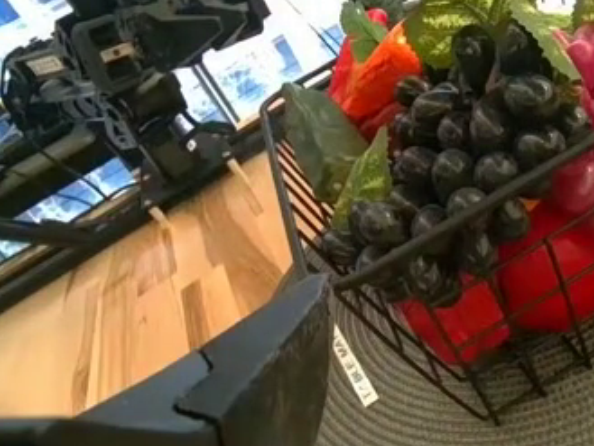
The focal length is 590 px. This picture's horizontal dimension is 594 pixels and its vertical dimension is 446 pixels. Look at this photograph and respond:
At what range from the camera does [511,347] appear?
297 millimetres

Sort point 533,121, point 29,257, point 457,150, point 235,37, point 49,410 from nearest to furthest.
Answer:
point 533,121, point 457,150, point 49,410, point 235,37, point 29,257

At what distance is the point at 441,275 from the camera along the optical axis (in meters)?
0.235

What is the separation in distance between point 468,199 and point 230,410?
6.94 inches

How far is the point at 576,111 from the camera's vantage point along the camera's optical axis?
0.700 feet

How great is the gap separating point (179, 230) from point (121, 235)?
0.373 ft

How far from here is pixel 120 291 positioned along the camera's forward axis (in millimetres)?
637

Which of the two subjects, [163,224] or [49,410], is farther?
[163,224]

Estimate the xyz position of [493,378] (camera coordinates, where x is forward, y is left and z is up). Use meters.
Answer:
(0.291, -0.101, -0.081)

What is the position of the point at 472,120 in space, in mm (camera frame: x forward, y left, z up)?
(230, -72, 42)

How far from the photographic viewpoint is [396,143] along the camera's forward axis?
27.7cm

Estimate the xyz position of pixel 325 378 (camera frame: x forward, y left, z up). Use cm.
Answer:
(9.9, -0.5, -2.6)

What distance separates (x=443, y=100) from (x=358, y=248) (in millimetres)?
76

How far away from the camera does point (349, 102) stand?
0.350 meters

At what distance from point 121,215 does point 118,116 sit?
0.123m

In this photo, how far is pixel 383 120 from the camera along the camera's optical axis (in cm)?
32.9

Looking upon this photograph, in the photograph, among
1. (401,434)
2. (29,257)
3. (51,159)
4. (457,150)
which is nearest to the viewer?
(457,150)

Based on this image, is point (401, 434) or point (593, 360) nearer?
point (593, 360)

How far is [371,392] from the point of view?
33.4cm

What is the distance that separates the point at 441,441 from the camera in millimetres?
282

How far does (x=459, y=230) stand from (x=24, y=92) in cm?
74.3

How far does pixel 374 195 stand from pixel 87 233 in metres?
0.563

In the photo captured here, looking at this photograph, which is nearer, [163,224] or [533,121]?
[533,121]
